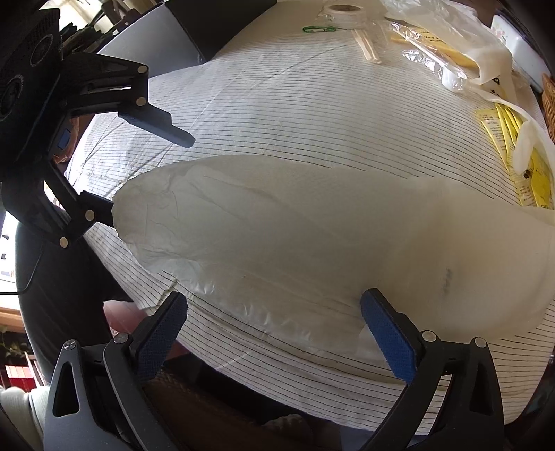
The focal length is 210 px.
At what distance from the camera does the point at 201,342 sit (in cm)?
12.4

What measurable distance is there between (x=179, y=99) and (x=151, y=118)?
137 mm

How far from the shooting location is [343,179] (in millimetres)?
126

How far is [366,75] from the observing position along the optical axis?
146 mm

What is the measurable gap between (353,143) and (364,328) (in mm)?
119

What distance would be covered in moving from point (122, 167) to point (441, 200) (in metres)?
0.305

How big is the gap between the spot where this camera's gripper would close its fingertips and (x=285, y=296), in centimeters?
1.5

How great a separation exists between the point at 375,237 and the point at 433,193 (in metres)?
0.054

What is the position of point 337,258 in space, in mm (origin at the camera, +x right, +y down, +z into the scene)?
(35, 16, 113)

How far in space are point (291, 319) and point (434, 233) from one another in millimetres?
100

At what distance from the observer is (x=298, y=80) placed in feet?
0.530

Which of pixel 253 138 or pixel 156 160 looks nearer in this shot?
pixel 253 138

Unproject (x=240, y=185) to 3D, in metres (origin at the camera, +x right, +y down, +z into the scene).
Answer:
(-0.022, -0.030, 0.139)

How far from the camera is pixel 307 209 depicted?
124mm

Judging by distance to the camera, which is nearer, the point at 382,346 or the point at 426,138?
the point at 382,346

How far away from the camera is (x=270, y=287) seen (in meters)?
0.119

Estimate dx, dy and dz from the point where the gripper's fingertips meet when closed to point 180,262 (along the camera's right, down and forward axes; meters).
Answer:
(-0.064, -0.014, 0.006)

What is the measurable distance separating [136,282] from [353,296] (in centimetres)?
16.4

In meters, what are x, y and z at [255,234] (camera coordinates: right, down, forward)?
(-0.011, 0.003, 0.127)

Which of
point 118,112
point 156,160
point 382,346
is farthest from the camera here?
point 156,160

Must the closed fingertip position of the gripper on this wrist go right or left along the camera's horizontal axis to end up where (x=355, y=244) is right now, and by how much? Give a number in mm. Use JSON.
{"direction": "right", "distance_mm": 44}

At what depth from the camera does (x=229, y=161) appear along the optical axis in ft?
0.497

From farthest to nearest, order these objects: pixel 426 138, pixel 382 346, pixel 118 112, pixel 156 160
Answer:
pixel 156 160
pixel 426 138
pixel 118 112
pixel 382 346

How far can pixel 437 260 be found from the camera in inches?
3.92

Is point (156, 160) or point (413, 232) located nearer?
point (413, 232)

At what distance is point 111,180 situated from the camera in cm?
19.9

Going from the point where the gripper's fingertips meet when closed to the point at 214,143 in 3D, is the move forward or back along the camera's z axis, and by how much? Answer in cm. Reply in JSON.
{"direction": "forward", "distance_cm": 3.5}
